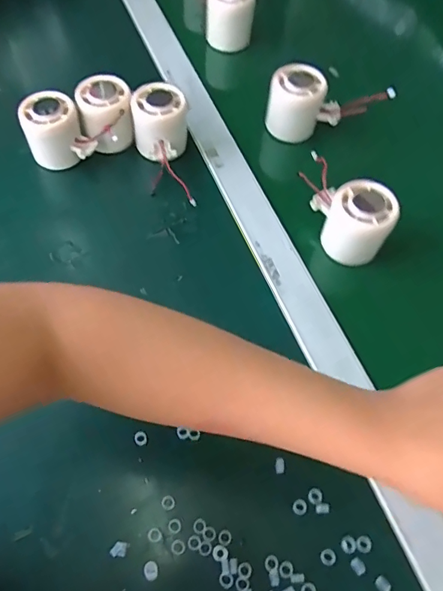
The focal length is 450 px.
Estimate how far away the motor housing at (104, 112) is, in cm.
48.1
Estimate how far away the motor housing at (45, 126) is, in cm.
46.7
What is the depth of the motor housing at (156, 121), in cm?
46.8
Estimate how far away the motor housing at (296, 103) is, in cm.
49.6
